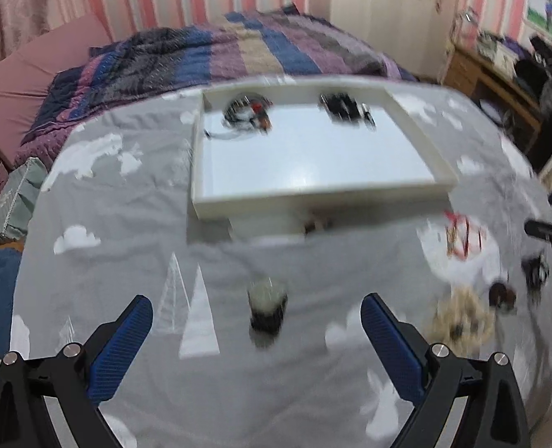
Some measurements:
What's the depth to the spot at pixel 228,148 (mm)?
329 mm.
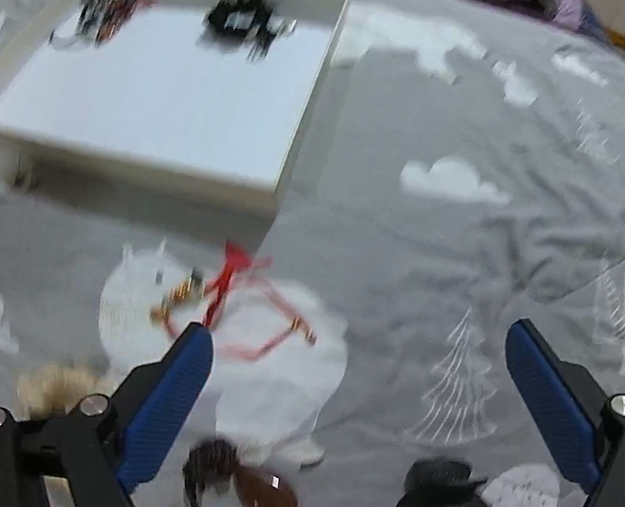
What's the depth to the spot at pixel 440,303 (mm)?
232 mm.
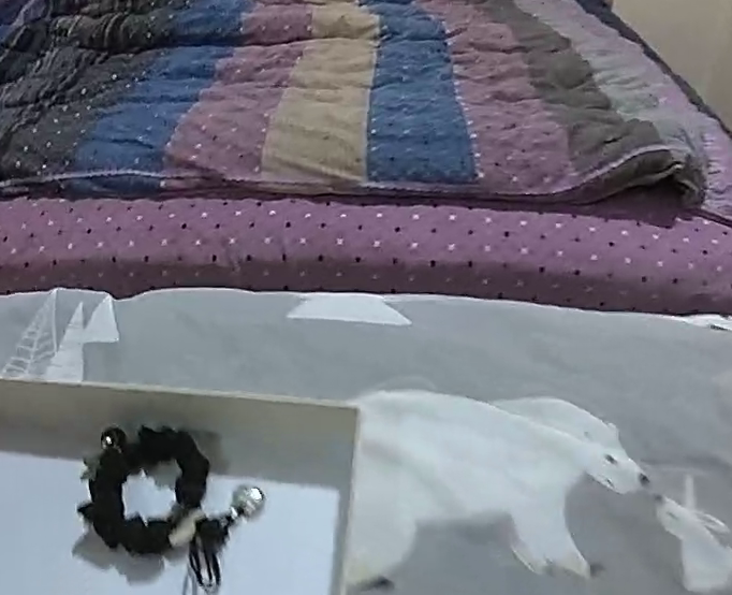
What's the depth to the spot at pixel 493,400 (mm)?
354 mm.
